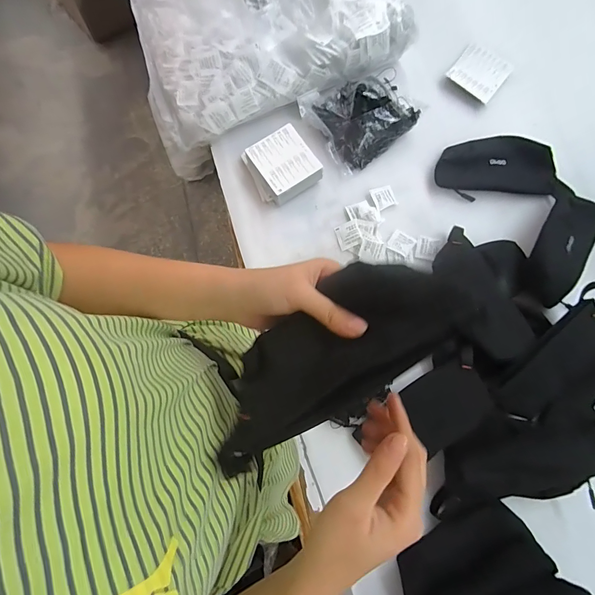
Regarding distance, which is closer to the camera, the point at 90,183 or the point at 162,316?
the point at 162,316

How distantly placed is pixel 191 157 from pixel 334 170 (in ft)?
3.15

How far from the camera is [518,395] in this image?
49.5cm

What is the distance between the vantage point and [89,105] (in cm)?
162.0

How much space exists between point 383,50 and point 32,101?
70.54 inches

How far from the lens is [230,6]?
599 millimetres

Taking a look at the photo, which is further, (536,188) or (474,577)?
(536,188)

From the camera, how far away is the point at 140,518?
0.21 meters

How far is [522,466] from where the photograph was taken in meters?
0.46

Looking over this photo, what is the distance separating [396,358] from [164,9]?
71.9 centimetres

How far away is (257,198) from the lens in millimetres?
621

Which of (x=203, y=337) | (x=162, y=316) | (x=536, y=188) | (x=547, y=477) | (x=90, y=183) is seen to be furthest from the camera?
(x=90, y=183)

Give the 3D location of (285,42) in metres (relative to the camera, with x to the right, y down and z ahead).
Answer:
(-0.019, -0.421, 0.597)

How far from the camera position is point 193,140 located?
25.16 inches

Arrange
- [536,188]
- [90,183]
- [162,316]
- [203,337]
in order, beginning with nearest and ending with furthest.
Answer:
[162,316] → [203,337] → [536,188] → [90,183]

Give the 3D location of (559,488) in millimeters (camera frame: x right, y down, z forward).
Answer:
(345, 252, 475)

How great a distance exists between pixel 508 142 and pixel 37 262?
2.198 feet

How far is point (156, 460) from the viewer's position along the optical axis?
23.5 cm

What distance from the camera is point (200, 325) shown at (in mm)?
433

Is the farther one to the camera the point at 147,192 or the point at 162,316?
the point at 147,192

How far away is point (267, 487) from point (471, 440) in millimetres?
283

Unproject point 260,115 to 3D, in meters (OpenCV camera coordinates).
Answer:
(-0.066, -0.324, 0.645)

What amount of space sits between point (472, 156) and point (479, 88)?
16.6cm
